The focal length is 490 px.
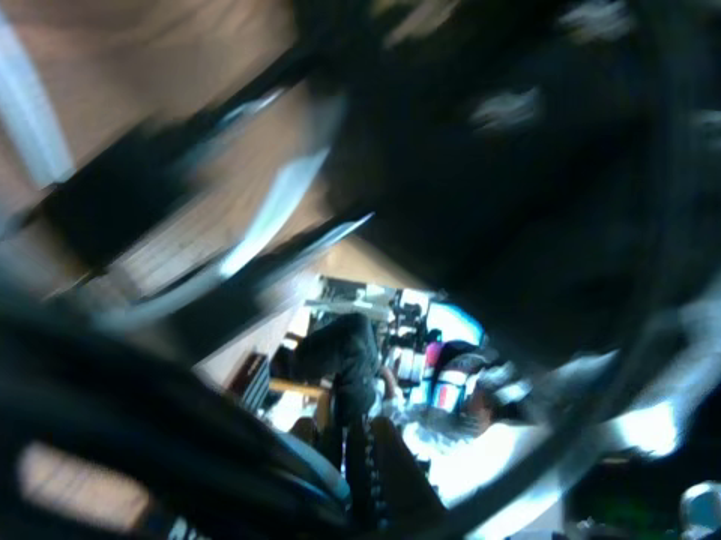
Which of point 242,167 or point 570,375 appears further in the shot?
point 242,167

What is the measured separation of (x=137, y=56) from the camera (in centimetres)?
32.1

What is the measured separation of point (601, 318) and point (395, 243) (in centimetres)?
3.0

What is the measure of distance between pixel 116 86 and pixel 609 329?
1.088ft

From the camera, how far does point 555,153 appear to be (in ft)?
0.244

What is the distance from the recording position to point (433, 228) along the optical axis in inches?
2.85

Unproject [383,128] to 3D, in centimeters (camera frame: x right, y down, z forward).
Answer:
(0.3, -2.1, 7.3)

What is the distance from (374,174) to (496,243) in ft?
0.068

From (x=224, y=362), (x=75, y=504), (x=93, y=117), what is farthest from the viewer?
(x=224, y=362)

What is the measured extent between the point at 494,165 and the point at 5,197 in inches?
10.33

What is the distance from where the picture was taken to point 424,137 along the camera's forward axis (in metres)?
0.072

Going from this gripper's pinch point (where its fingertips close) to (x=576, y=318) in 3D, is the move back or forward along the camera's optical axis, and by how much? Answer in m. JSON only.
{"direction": "back", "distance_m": 0.029}

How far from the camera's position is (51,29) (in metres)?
0.251

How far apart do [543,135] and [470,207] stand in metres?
0.017

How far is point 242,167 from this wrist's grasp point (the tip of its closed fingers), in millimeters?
460

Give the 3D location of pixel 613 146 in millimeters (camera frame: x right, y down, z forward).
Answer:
(40, -19, 78)

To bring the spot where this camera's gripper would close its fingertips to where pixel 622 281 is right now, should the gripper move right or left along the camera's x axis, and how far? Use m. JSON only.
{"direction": "right", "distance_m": 0.040}

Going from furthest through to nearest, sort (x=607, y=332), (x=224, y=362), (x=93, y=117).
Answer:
(x=224, y=362), (x=93, y=117), (x=607, y=332)

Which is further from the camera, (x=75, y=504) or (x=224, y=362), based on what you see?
(x=224, y=362)

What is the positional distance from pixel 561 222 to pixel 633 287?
1.3 cm

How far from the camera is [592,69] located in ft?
0.256

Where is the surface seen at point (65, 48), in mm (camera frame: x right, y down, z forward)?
(-163, -122, 262)

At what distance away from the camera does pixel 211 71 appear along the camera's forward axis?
0.419 metres

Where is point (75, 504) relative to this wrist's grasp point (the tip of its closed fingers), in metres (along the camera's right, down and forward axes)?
(-0.196, 0.132, 0.238)

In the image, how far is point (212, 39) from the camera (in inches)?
16.14

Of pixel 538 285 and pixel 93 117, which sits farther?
pixel 93 117

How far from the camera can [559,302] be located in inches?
2.67
